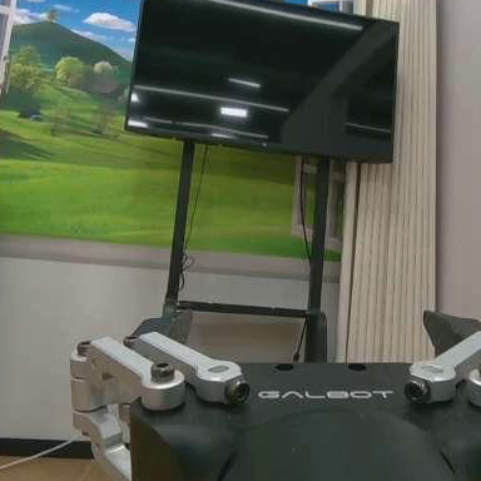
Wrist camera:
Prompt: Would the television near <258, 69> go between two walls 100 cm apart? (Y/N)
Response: Y

